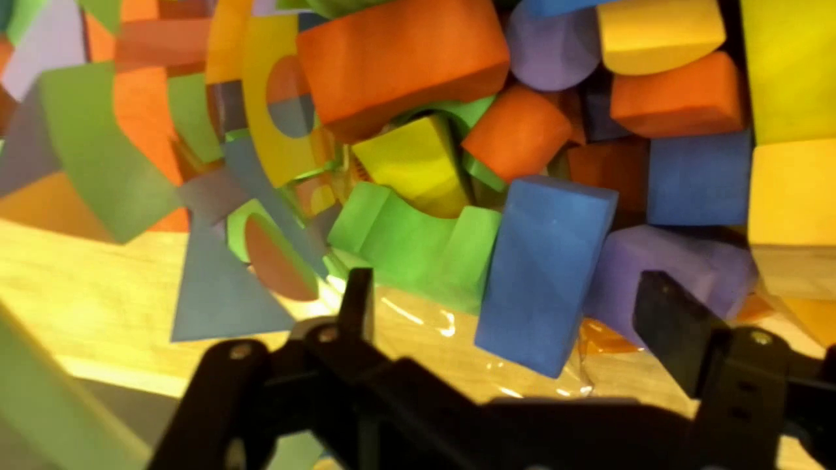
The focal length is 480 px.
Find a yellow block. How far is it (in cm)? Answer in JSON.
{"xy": [660, 33], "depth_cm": 15.8}
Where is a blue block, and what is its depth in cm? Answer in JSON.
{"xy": [558, 211], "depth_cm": 18.4}
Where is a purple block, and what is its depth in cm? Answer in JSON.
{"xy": [552, 43], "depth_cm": 17.9}
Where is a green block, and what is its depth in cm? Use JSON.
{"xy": [425, 252], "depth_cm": 22.6}
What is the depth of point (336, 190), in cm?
23.9
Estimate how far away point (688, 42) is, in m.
0.157
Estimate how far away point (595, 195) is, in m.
0.181
